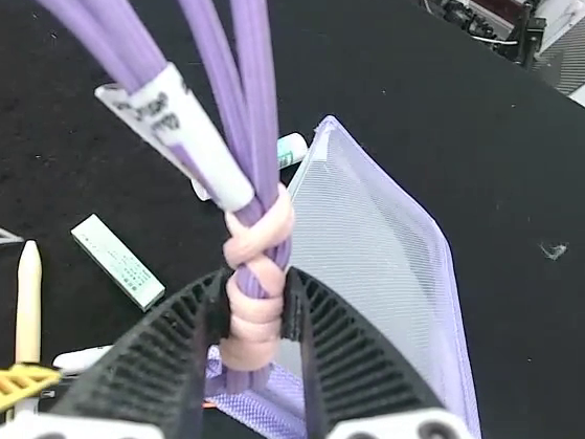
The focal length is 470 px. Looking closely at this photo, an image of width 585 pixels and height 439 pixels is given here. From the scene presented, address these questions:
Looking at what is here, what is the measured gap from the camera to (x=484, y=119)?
0.383 meters

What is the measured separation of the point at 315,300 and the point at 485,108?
0.330 metres

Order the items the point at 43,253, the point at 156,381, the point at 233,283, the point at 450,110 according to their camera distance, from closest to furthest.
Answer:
the point at 156,381 < the point at 233,283 < the point at 43,253 < the point at 450,110

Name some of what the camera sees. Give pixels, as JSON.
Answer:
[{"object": "mesh pouch", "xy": [377, 245]}]

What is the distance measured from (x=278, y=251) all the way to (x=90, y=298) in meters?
0.191

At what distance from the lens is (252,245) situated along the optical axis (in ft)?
0.363

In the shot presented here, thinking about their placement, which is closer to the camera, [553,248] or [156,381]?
[156,381]

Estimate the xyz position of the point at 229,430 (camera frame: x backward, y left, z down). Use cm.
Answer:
(-26.0, 3.4, 11.3)

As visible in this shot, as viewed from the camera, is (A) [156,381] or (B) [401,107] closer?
(A) [156,381]

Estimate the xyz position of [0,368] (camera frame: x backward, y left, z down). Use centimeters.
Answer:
(-24.7, 15.1, 7.7)

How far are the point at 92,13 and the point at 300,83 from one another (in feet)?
0.940

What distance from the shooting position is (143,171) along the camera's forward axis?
0.302m

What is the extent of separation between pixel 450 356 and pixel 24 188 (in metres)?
0.277

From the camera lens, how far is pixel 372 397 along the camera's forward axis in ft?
0.289

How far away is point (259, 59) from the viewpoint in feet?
0.307

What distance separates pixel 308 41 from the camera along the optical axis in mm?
372

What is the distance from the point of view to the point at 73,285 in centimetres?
26.9

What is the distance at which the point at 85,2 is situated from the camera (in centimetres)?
8.0
